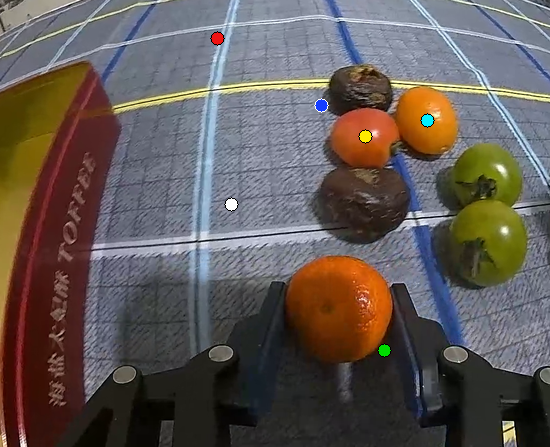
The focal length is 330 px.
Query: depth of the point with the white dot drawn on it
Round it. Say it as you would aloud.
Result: sixteen centimetres
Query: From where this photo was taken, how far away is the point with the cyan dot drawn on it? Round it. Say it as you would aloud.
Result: fifteen centimetres
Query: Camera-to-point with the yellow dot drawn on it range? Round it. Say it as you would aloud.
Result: fourteen centimetres
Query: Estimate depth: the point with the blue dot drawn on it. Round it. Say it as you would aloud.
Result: nineteen centimetres
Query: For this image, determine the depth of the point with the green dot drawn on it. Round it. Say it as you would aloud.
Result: twelve centimetres
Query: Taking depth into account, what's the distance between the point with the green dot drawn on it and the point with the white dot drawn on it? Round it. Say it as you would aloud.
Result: ten centimetres
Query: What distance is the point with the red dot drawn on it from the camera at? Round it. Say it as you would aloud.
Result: twenty-five centimetres
